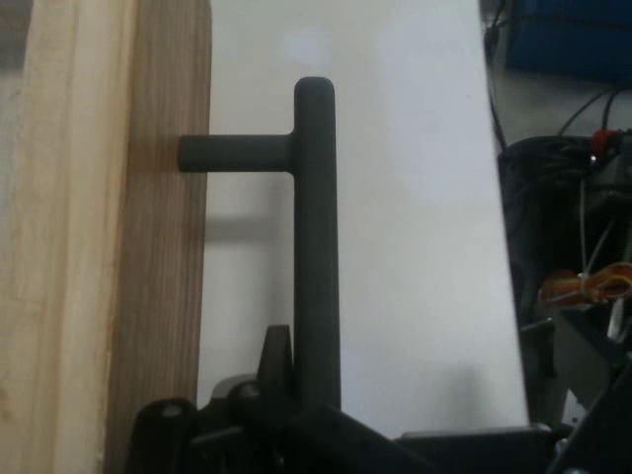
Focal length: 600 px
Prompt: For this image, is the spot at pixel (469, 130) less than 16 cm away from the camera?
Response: No.

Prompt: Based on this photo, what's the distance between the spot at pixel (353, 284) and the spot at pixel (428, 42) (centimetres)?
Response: About 13.3 cm.

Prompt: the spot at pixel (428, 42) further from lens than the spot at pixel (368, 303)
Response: Yes.

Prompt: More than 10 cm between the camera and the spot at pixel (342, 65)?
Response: Yes.

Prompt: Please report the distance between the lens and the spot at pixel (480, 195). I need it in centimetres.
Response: About 28.3 cm.

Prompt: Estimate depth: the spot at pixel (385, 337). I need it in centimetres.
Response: About 26.3 cm.

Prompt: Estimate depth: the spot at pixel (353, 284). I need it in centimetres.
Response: About 27.0 cm.

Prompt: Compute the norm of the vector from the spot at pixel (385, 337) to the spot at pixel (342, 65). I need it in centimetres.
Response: About 13.8 cm.

